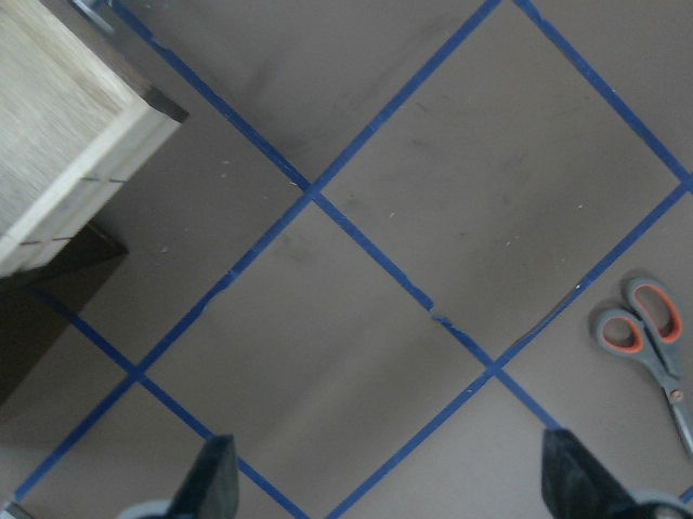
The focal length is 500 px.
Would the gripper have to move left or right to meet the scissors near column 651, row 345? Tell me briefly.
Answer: Right, that's it.
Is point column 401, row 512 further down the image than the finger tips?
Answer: Yes.
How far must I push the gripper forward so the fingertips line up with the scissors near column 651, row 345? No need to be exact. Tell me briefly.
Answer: Something like 30 cm.
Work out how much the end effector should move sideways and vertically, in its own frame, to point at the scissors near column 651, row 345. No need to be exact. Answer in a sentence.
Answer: It's 27 cm to the right and 5 cm down in the gripper's frame.
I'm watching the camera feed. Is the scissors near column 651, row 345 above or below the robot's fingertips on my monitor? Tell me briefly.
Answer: In the image, the scissors near column 651, row 345 is above the robot's fingertips.
